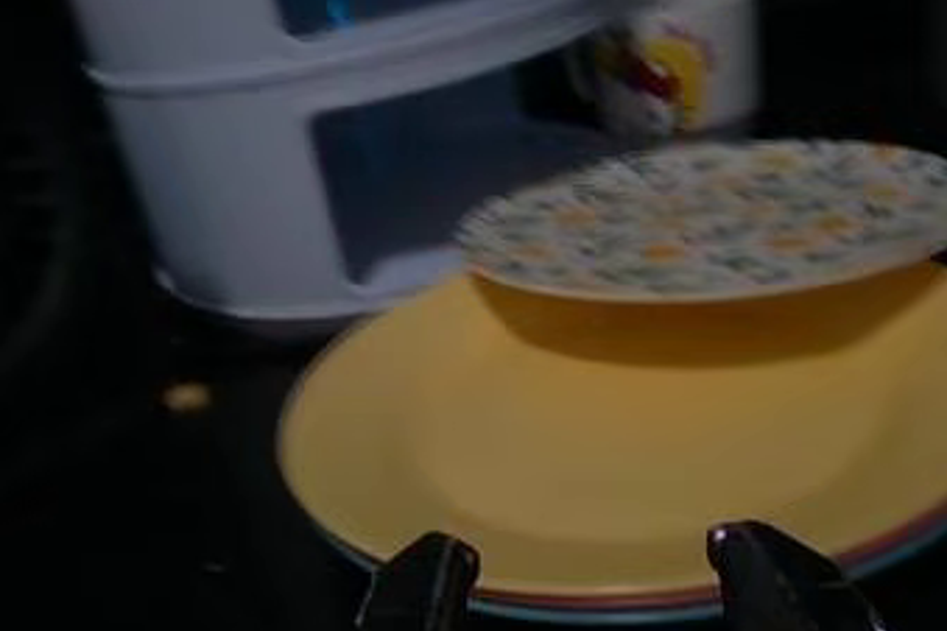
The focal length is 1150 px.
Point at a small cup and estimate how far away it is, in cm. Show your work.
Pixel: (677, 68)
Opposite edges: (582, 55), (758, 55)
Span in pixels = 758 - 582 = 176 px
Real span ≈ 8.6 cm
Distance = focal length · real span / span in pixels = 1150 · 8.6 / 176 = 56.2 cm
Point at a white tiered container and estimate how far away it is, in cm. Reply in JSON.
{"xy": [311, 15], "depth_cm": 44.3}
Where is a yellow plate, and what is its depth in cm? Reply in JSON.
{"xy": [565, 434], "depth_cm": 35.2}
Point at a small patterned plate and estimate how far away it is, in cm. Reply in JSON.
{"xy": [694, 221], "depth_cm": 43.5}
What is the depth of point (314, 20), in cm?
43.9
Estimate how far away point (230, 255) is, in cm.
47.2
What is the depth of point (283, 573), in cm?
33.1
